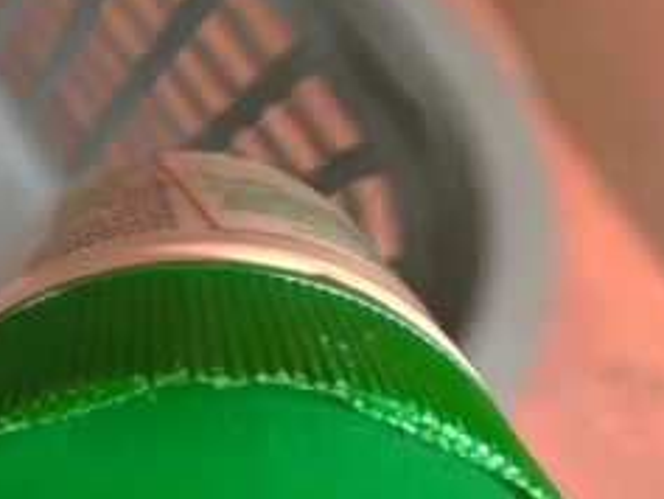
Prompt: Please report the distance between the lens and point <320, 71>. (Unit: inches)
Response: 10.5 inches.

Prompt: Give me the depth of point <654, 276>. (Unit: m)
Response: 0.635 metres.

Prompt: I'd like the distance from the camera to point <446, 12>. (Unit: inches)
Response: 9.7 inches.

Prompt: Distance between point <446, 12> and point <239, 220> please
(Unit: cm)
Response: 16.8 centimetres.

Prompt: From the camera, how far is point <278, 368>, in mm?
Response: 66 millimetres.

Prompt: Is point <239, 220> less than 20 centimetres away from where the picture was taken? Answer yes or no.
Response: Yes.

